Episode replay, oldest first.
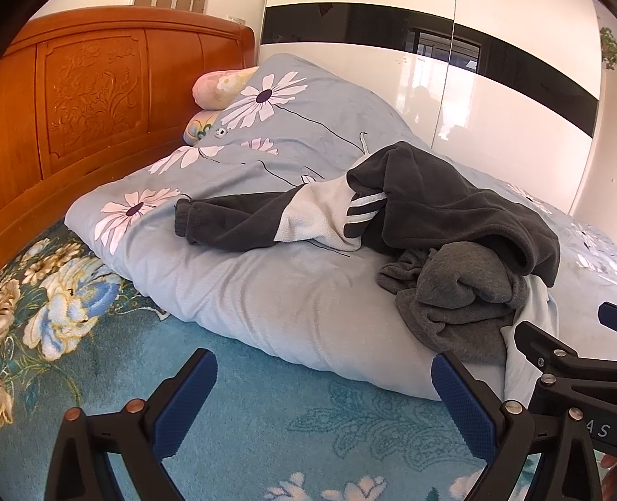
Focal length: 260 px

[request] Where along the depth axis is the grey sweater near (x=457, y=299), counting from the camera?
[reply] roughly 0.173 metres
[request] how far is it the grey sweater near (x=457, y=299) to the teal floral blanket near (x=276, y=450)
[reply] roughly 0.184 metres
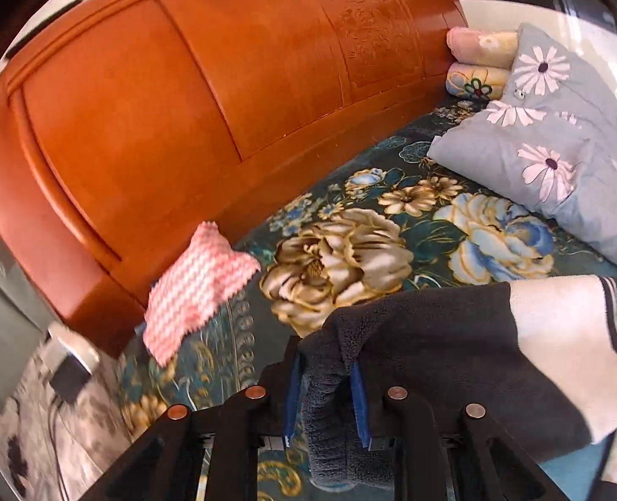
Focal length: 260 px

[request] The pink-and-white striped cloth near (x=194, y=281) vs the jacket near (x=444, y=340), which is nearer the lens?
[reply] the jacket
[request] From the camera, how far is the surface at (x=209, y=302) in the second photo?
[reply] roughly 0.335 metres
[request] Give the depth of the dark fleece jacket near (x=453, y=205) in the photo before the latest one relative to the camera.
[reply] roughly 0.249 metres
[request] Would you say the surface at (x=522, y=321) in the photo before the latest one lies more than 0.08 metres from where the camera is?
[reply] yes
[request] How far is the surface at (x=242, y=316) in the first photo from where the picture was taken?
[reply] roughly 0.212 metres
